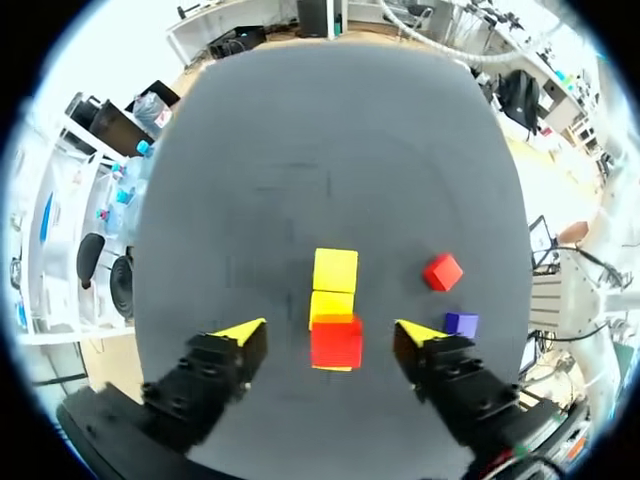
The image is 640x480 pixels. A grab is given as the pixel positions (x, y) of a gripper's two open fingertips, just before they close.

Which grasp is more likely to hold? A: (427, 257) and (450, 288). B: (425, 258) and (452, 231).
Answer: A

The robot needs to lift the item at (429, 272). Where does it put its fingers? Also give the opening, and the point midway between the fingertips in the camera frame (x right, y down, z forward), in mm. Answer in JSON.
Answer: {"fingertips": [[423, 304], [451, 243]], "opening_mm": 84, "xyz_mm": [131, 35, 226]}

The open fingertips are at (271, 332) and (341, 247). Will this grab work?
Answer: No

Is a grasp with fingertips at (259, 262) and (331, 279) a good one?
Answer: No

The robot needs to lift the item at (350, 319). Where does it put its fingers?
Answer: [[296, 303], [372, 315]]

